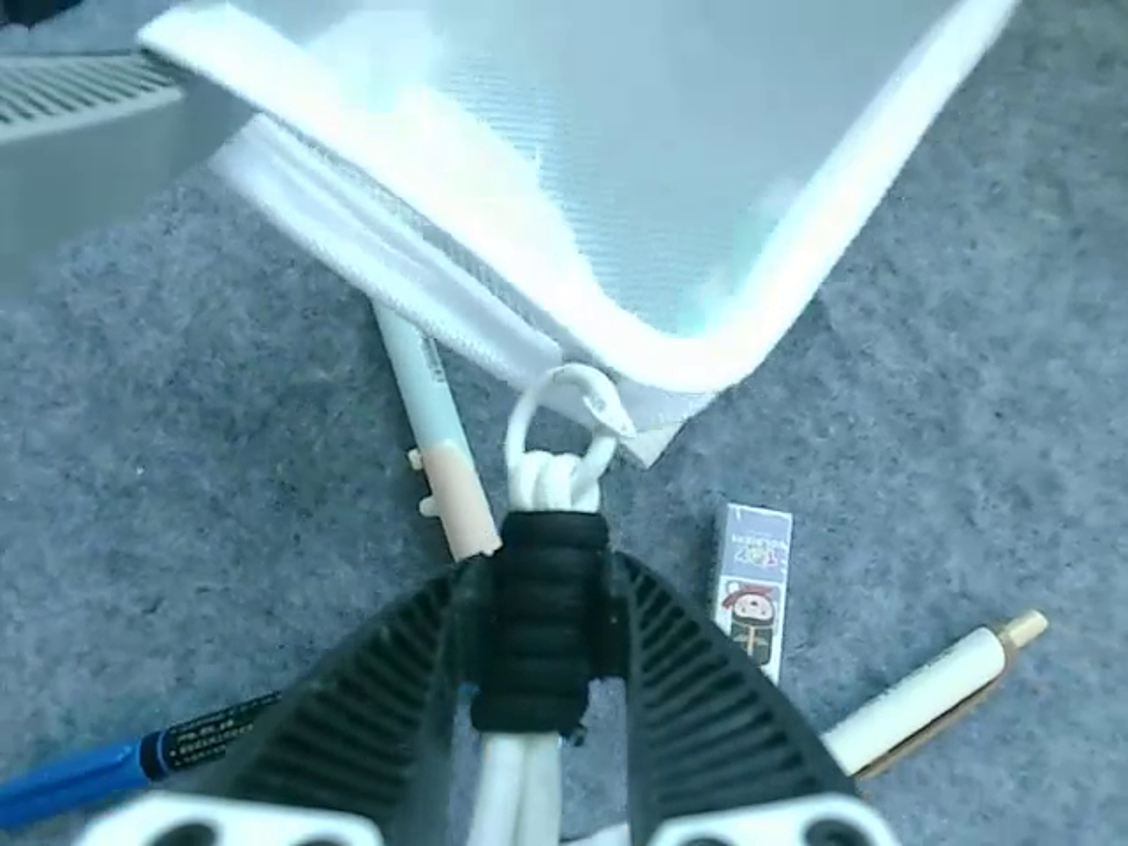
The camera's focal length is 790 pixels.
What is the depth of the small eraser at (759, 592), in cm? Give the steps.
Real size ≈ 1.7 cm
Endpoints: (713, 589), (786, 595)
Size in pixels = √((786 - 713)² + (595 - 589)²) = 73 px
Distance = focal length · real size / size in pixels = 790 · 1.7 / 73 = 18.4 cm
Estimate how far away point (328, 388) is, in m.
0.21
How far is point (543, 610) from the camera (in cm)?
11.2
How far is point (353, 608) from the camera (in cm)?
19.8
